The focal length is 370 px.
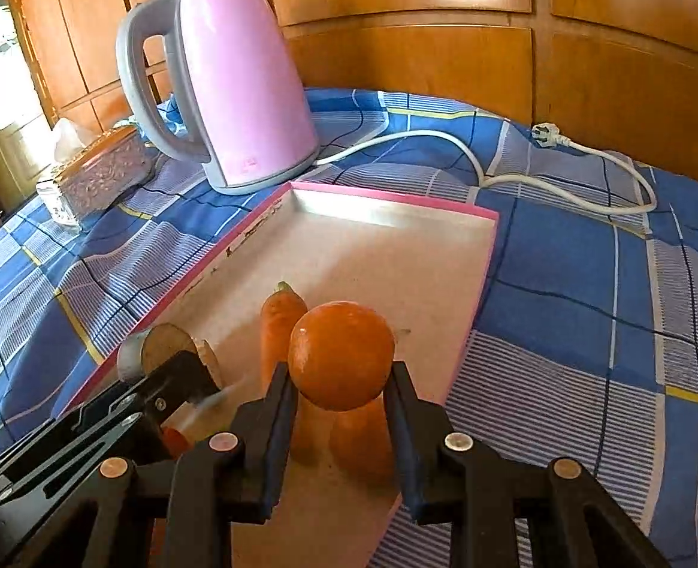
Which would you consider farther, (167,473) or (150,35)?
(150,35)

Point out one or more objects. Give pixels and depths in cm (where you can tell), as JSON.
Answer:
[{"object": "orange", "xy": [342, 355], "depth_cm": 10.1}, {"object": "carrot", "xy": [282, 322]}]

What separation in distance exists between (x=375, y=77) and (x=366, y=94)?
0.033 m

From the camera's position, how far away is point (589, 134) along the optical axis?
35.9cm

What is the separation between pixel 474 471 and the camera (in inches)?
2.70

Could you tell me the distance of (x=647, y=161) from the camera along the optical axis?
331 mm

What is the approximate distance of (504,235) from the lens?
0.268 metres

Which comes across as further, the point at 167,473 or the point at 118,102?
the point at 118,102

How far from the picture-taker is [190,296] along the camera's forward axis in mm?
246

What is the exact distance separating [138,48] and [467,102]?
386 millimetres

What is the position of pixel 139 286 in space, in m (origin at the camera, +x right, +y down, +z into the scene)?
(-0.181, 0.004, 0.283)

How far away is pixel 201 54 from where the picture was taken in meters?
0.278

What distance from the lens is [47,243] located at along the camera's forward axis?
0.437m

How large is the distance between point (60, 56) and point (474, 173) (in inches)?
48.74

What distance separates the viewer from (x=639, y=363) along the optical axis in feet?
0.578

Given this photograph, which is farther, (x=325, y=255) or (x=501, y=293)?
(x=325, y=255)

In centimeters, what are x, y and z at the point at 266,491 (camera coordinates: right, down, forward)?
(-1.7, 4.4, 6.9)

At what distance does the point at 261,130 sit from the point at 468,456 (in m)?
0.352
